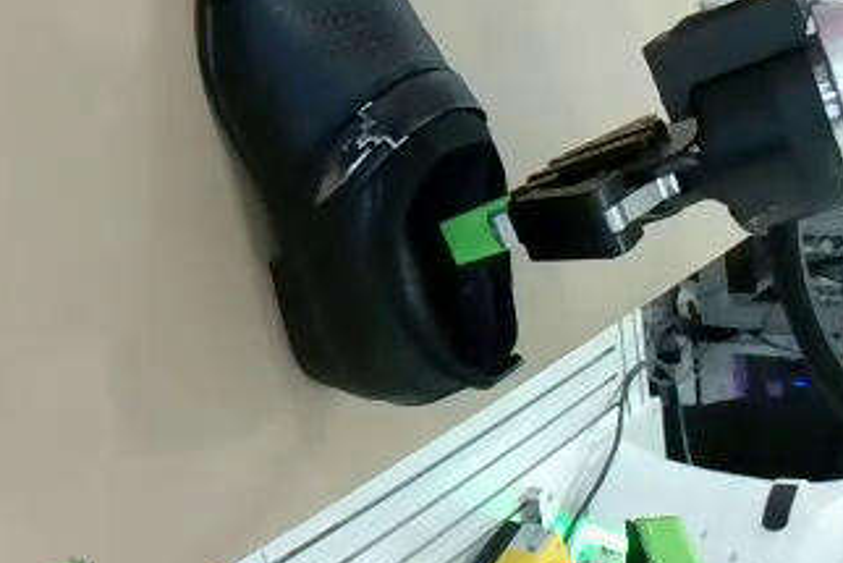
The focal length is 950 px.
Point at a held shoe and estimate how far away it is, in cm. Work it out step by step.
Pixel: (352, 179)
Edge pixels: (232, 148), (455, 74)
Span in pixels = sqrt((455 - 232)^2 + (148 - 74)^2) = 235 px
Physical span ≈ 10.3 cm
Distance = focal length * physical span / span in pixels = 950 * 10.3 / 235 = 41.6 cm
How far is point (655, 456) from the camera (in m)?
1.007
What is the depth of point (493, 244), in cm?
39.6
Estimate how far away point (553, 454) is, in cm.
87.5
